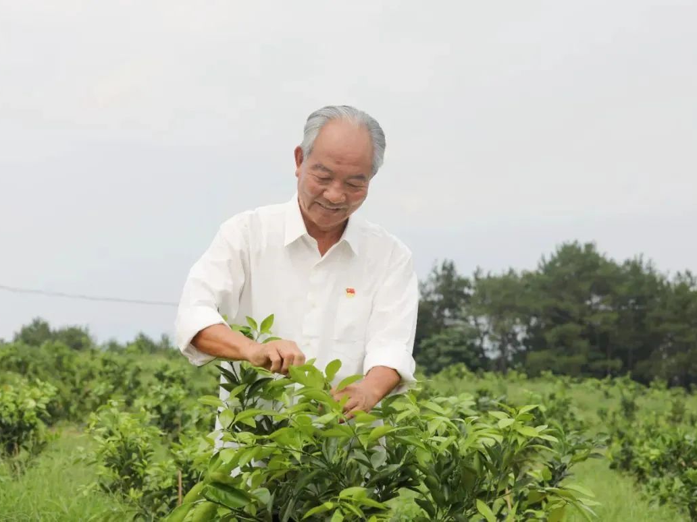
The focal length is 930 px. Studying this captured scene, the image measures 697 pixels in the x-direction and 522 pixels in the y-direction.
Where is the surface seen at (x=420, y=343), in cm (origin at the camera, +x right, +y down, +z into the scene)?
(247, 285, 3201)

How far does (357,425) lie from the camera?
2723 mm

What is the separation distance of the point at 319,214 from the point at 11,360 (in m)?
10.1

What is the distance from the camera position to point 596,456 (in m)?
3.81

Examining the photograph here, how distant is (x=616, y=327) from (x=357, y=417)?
3503 centimetres

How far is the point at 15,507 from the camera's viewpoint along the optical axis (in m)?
5.76

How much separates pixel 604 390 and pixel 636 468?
24.8ft

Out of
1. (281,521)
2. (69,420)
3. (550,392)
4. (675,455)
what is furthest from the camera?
(550,392)

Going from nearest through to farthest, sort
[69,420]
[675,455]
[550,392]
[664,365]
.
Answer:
1. [675,455]
2. [69,420]
3. [550,392]
4. [664,365]

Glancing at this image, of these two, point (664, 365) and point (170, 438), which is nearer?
point (170, 438)

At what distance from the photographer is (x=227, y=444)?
11.6 feet

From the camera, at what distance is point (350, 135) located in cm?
324

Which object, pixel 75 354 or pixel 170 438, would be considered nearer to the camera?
pixel 170 438

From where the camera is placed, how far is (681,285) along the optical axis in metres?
34.8

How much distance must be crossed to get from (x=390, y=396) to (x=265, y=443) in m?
0.49

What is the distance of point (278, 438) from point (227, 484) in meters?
0.22

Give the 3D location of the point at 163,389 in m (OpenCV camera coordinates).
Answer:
(-1.61, 1.12, 8.10)

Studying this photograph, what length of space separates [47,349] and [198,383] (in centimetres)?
234

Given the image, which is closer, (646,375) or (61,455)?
(61,455)

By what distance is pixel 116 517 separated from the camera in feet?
17.3

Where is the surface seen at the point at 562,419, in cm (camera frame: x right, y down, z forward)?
(265, 197, 1151)

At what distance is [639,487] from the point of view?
883cm

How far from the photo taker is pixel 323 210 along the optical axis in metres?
3.36
